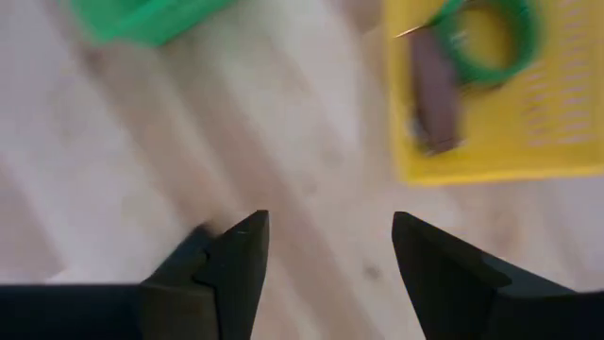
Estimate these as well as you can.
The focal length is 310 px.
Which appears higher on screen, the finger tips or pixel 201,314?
the finger tips
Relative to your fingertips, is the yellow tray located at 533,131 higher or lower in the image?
higher
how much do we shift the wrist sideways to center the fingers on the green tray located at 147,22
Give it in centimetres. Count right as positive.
-10.4
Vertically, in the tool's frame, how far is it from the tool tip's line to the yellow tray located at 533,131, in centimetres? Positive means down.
-0.9
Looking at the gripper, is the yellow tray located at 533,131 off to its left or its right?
right
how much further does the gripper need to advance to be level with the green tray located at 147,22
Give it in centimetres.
10.7
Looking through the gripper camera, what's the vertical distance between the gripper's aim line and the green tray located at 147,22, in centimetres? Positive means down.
-7.5
